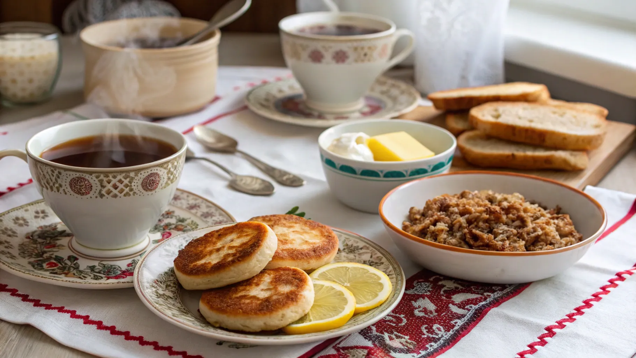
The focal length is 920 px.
which farther the decorative plate at [188, 301] or the bowl of butter and sour cream at [381, 157]: The bowl of butter and sour cream
the bowl of butter and sour cream at [381, 157] size along longest axis: 4.5 inches
viewer distance to the white porcelain teacup at [338, 56]: 36.8 inches
the white bowl with orange rim at [482, 258] longest visible dimension: 6.4 inches
object width the white porcelain teacup at [338, 56]: 4.1 inches
